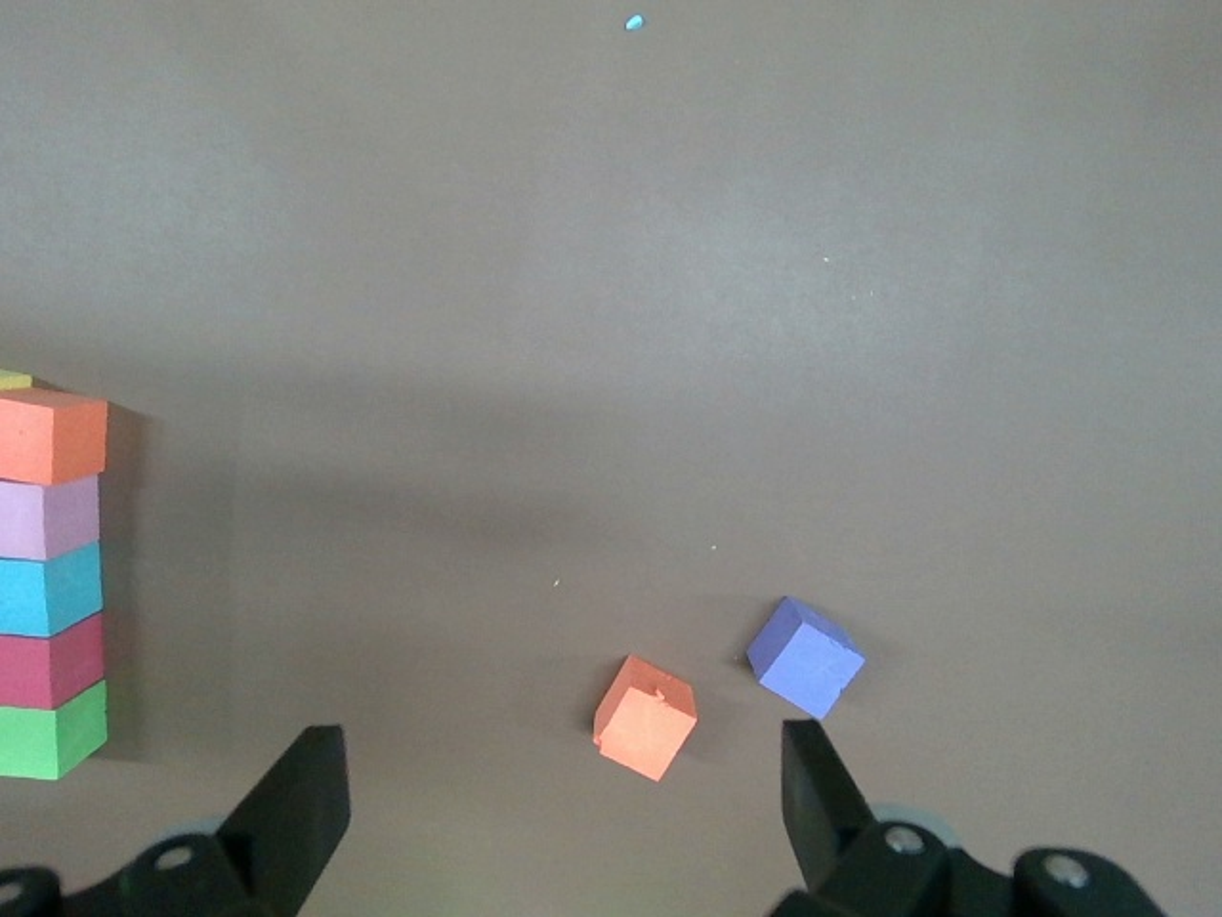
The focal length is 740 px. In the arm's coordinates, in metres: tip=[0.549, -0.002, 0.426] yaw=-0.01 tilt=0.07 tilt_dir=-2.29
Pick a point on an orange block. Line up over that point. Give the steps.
Orange block: at (644, 717)
Where the gripper would land: (620, 447)
Error right in the image ≈ 0.017 m
Error up in the image ≈ -0.200 m
Image right, in the arm's axes = (cos(yaw), sin(yaw)) = (cos(-0.01), sin(-0.01)) = (1.000, -0.010)
Image up, in the arm's axes = (-sin(yaw), cos(yaw)) = (0.010, 1.000)
Move = error right × image right + error up × image up = 0.017 × (1.000, -0.010) + (-0.200) × (0.010, 1.000) = (0.015, -0.200) m
Goal = tip + move = (0.549, -0.002) + (0.015, -0.200) = (0.564, -0.202) m
Distance to move = √(0.015² + (-0.200)²) = 0.201 m
Lined up already (within 0.02 m)? 0.201 ≥ 0.02, so no
